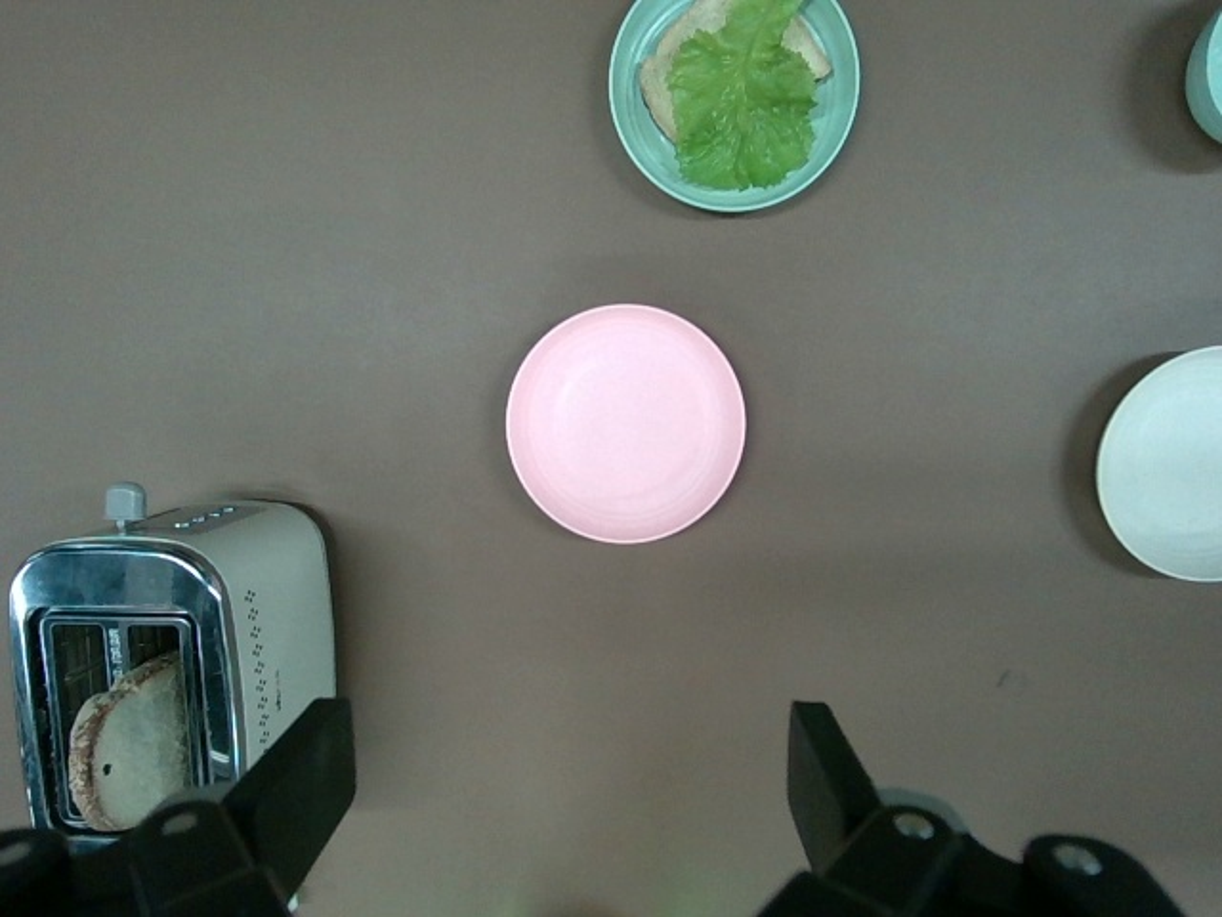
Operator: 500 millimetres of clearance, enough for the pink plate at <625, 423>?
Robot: Yes
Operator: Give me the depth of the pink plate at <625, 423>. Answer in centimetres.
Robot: 63.6 centimetres
